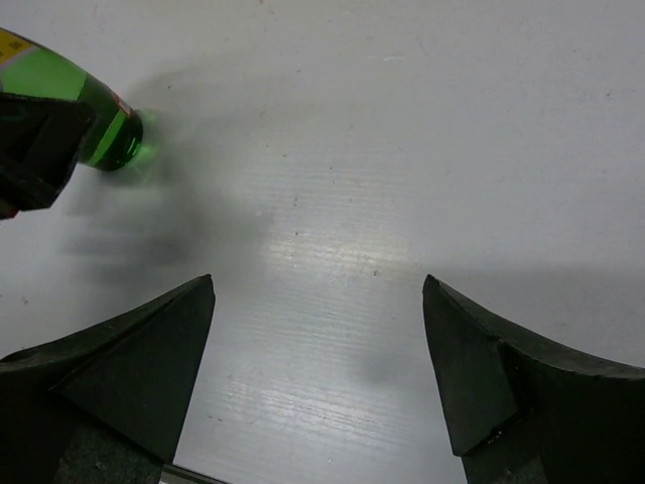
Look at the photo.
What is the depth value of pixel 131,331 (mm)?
About 94 mm

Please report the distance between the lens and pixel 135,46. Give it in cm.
About 37.1 cm

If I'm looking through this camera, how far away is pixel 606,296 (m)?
About 0.194 m

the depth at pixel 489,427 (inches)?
About 3.3 in

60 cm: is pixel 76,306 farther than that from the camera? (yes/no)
No

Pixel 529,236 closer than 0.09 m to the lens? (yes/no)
No

